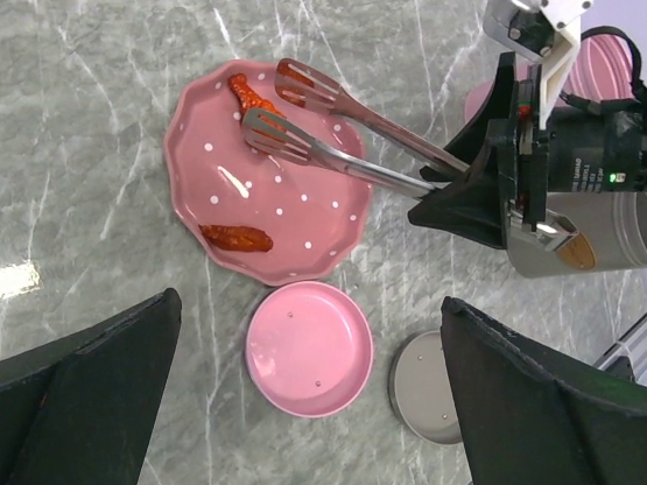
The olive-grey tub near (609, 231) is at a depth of four hundred seventy-six millimetres.
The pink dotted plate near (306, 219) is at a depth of four hundred nineteen millimetres.
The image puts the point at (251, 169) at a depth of three hundred ninety-five millimetres.
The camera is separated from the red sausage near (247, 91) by three hundred eighty-eight millimetres.
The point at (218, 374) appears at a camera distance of three hundred sixty-five millimetres.
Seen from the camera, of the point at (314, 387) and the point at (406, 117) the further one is the point at (406, 117).
